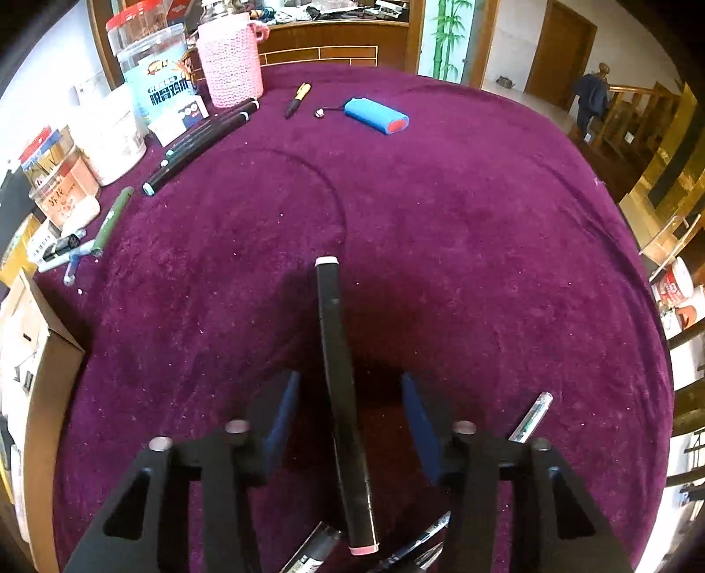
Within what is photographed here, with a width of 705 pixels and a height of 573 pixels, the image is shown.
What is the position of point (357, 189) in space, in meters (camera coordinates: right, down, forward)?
(0.007, -0.083, 0.185)

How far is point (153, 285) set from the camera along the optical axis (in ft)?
0.489

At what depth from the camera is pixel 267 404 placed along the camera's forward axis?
0.087 m

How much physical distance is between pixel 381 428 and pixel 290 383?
0.048 meters

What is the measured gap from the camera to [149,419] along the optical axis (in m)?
0.111

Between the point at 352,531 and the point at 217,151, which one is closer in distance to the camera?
the point at 352,531

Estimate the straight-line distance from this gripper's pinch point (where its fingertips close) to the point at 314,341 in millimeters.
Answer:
25

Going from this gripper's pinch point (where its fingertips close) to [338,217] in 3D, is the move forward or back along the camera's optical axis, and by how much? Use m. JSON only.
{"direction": "forward", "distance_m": 0.043}

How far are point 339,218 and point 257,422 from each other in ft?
0.444

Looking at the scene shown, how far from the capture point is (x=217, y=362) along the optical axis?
0.128m

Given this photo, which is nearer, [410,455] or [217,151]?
[410,455]

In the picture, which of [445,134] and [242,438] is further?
[445,134]

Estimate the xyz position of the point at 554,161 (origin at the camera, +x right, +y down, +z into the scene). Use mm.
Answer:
(257, -176, 228)

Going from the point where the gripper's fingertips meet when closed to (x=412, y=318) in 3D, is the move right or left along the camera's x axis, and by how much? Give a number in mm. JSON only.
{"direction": "right", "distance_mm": 33}

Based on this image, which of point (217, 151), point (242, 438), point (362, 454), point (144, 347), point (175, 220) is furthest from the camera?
point (217, 151)

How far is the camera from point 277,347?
0.133m

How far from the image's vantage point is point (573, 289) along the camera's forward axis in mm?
148

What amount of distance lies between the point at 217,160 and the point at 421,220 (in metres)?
0.198

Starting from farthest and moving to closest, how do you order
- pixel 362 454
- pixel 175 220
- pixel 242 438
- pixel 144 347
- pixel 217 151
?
pixel 217 151
pixel 175 220
pixel 144 347
pixel 362 454
pixel 242 438

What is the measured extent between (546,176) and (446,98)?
0.623 ft

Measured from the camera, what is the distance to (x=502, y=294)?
0.146m

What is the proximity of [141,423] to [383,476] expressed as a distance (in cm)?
13.4

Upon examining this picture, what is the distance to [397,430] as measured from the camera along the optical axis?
0.114 meters

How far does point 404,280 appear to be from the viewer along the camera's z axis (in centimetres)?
15.0

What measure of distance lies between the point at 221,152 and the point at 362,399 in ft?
0.841

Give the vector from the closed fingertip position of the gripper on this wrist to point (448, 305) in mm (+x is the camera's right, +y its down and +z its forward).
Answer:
(54, -35, 13)

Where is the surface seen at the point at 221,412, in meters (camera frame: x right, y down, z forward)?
(-0.063, 0.054, 0.116)
